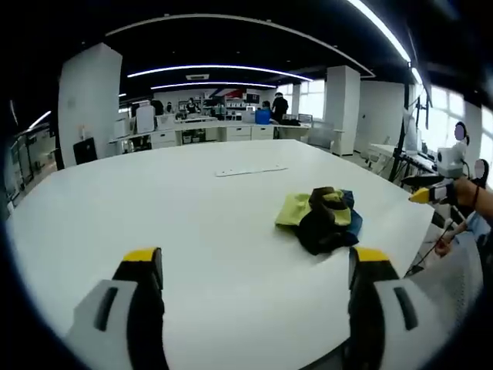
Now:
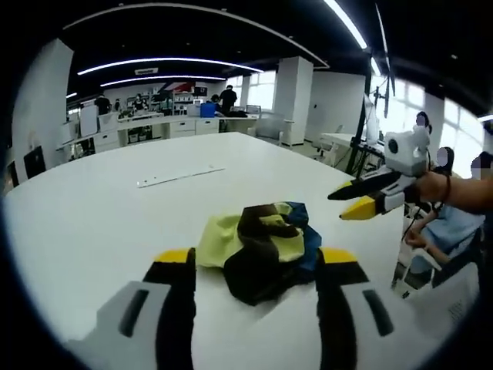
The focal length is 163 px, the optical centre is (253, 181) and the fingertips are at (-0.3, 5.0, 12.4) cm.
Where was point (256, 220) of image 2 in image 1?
[321, 197]
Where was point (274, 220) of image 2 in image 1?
[333, 197]
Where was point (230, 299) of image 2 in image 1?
[300, 249]
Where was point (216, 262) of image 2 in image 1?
[294, 221]
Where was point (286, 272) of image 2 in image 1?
[339, 232]
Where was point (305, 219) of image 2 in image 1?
[352, 201]
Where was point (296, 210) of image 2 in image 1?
[346, 195]
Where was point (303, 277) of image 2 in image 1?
[349, 239]
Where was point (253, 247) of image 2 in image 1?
[320, 210]
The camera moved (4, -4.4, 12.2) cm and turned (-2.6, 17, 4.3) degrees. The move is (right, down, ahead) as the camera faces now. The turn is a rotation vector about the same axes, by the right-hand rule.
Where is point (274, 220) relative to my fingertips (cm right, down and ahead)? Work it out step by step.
In image 1: (333, 197)
Lens distortion: small
Corrected for the turn = (333, 197) rotated by (2.6, -17, -4.3) degrees = (280, 185)
Disparity in y = 185 - 220 = -35 px
Pixels from centre = 185 - 181 = 4 px
Depth = (focal length * move down - pixels from centre * move ahead) / disparity = (163 * (-4.4) - 4 * 12.2) / (-35) = (-717.2 - 48.8) / (-35) = -766 / (-35) = 21.9 cm
Right of the camera ≈ 2.9 cm
Down from the camera ≈ 5.5 cm
Offset = (right, down, depth) - fingertips = (2.9, 5.5, 21.9) - (-0.3, 5.0, 12.4) = (3.2, 0.5, 9.5) cm
Between the fingers? no
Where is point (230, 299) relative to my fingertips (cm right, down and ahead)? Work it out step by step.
In image 1: (300, 249)
Lens distortion: too large to triangulate
Depth ≈ 16.8 cm
Right of the camera ≈ -3.0 cm
Down from the camera ≈ 15.3 cm
Offset = (right, down, depth) - fingertips = (-3.0, 15.3, 16.8) - (-0.3, 5.0, 12.4) = (-2.7, 10.3, 4.4) cm
Between the fingers? no
